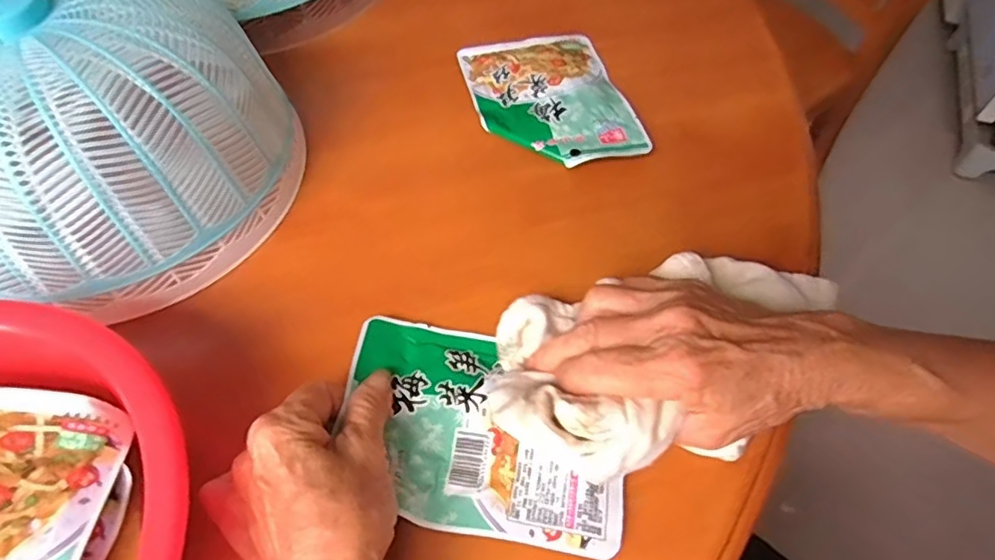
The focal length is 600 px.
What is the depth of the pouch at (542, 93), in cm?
45.5
